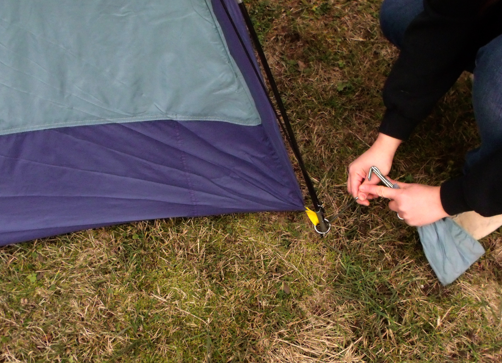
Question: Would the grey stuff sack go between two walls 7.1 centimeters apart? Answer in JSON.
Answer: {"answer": false}

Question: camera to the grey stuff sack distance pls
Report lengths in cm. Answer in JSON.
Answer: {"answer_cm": 102.1}

